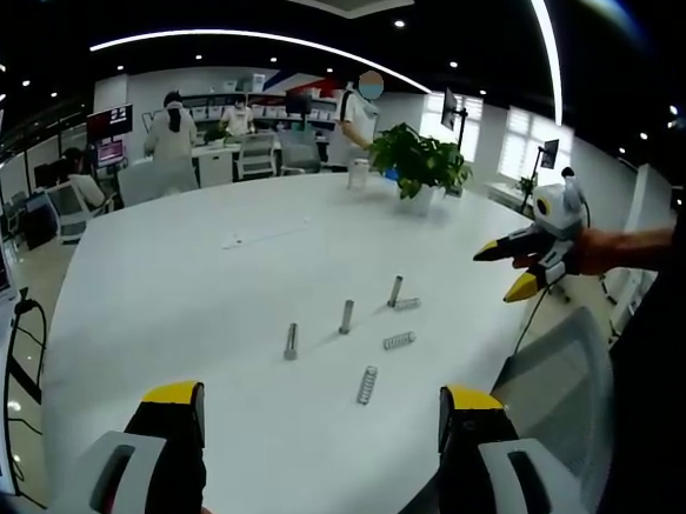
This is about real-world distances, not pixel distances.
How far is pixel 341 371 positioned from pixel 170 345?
24.7 cm

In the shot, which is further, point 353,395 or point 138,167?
point 138,167

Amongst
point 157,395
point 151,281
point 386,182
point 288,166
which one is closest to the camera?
point 157,395

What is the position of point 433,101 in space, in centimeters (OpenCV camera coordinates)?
(231.1, -391.0, 507.3)

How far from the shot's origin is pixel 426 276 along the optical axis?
52.9 cm

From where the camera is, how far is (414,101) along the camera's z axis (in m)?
5.326

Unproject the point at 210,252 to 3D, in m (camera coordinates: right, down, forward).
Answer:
(-0.298, -0.014, 0.504)

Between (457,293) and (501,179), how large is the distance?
18.219 feet

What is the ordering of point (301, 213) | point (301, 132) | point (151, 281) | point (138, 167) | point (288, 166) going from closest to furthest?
point (151, 281) → point (301, 213) → point (138, 167) → point (288, 166) → point (301, 132)

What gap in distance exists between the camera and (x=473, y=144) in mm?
4847

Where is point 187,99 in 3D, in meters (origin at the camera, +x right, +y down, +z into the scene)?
(-3.300, -3.570, 3.869)

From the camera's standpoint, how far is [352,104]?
1487mm

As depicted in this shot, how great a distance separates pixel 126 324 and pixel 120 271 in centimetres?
19.5

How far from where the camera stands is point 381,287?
1.550 ft

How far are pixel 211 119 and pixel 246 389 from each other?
19.748ft

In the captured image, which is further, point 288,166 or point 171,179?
point 288,166

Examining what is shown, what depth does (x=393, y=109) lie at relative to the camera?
5681 mm

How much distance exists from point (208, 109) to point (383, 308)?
601.9cm

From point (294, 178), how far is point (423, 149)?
0.694m

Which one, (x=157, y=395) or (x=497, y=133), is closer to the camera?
(x=157, y=395)

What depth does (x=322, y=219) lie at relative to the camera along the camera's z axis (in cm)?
74.2

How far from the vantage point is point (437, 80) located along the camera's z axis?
4629 mm

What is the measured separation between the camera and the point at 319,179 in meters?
1.253
